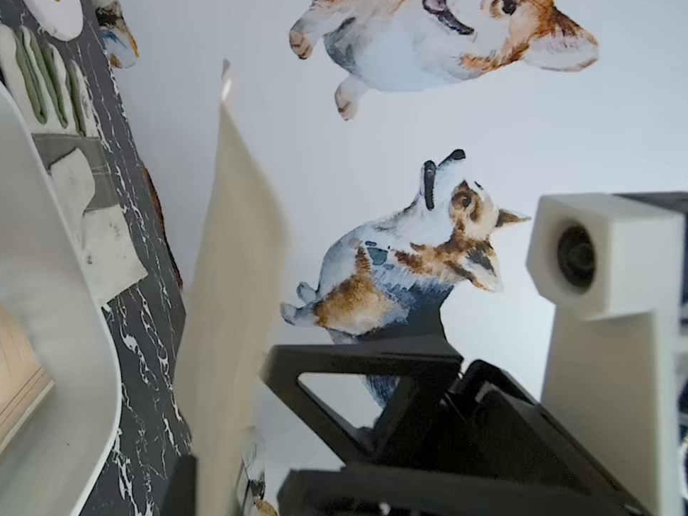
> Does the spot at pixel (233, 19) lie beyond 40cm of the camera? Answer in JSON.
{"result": true}
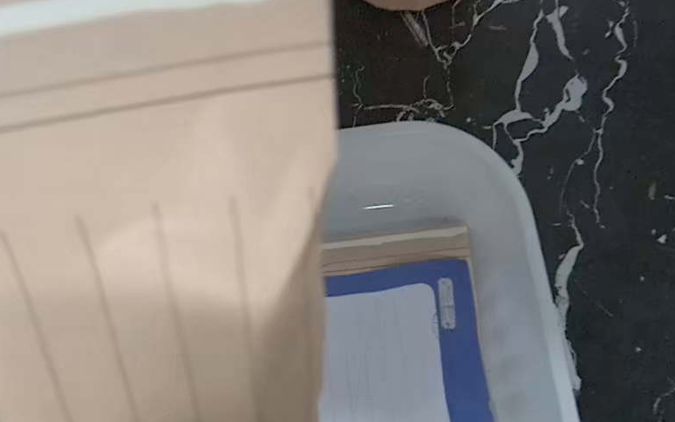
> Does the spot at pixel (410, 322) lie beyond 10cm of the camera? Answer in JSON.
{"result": true}
